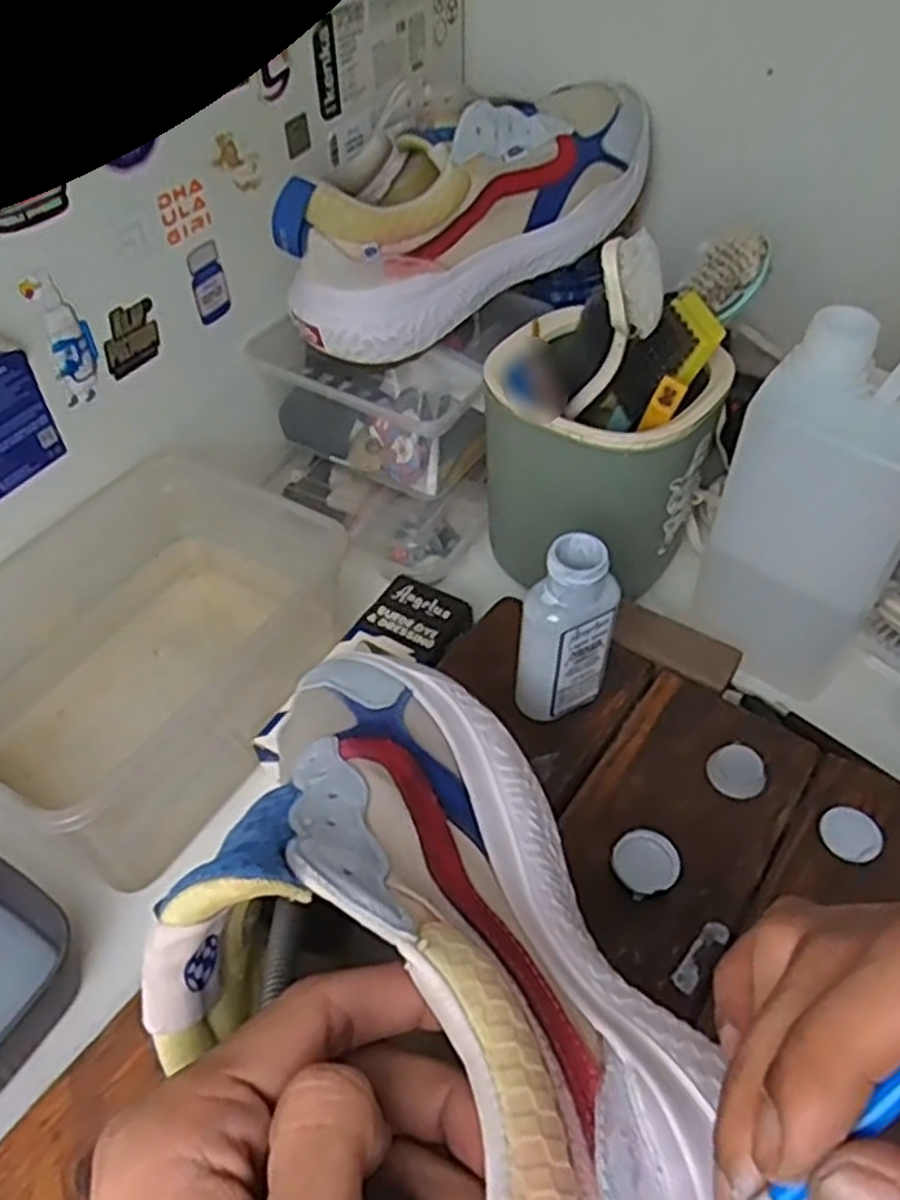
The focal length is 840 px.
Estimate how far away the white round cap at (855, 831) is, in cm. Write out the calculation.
Opposite edges: (818, 835), (883, 835)
Real span across the line of sight ≈ 3.0 cm
Span in pixels = 883 − 818 = 65 px
Distance from the camera = focal length × real span ÷ span in pixels = 840 × 3.0 ÷ 65 = 38.8 cm
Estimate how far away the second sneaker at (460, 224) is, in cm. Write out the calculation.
Opposite edges: (288, 301), (648, 113)
Real span across the line of sight ≈ 26.4 cm
Span in pixels = √((648 − 288)² + (301 − 113)²) = 406 px
Distance from the camera = focal length × real span ÷ span in pixels = 840 × 26.4 ÷ 406 = 54.6 cm
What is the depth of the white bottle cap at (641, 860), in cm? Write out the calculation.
Opposite edges: (610, 863), (681, 863)
Real span across the line of sight ≈ 3.2 cm
Span in pixels = 681 − 610 = 71 px
Distance from the camera = focal length × real span ÷ span in pixels = 840 × 3.2 ÷ 71 = 37.9 cm
